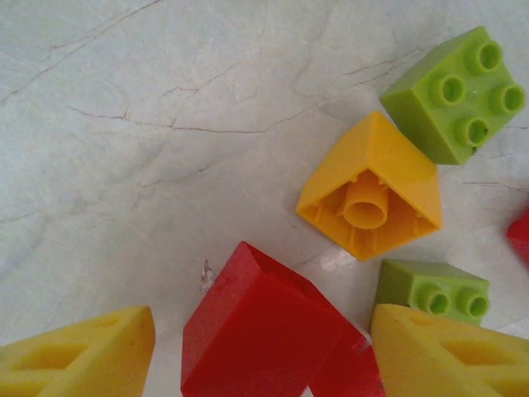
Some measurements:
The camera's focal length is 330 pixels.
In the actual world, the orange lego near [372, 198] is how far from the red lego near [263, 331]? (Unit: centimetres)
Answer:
Straight line: 4.9 centimetres.
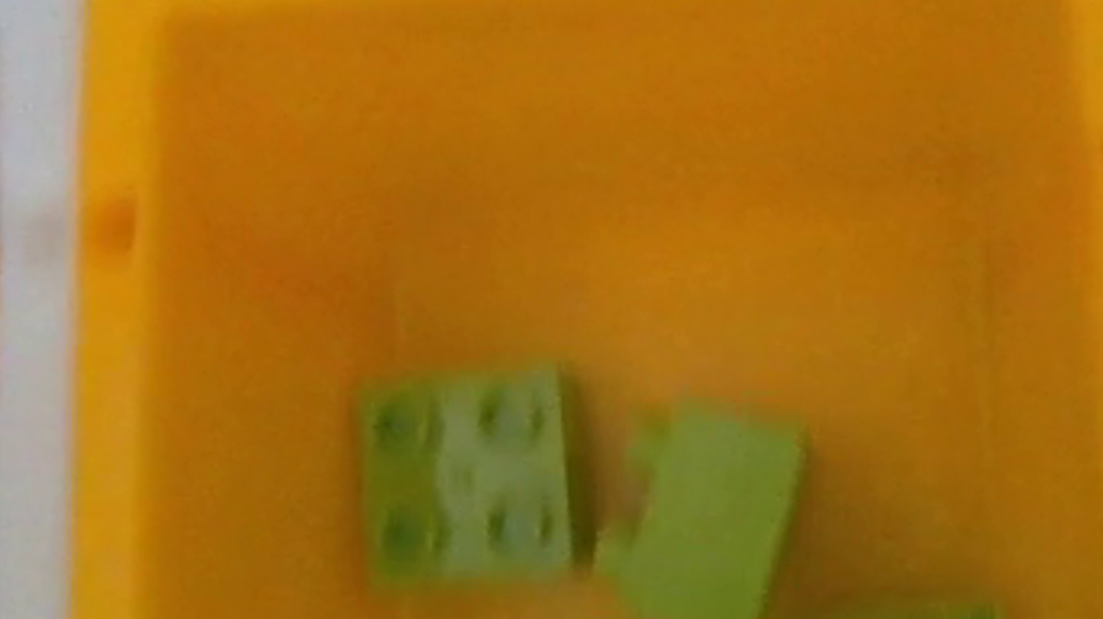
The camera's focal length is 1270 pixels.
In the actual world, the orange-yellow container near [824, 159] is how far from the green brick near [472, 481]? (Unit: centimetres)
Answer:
Straight line: 7.2 centimetres.
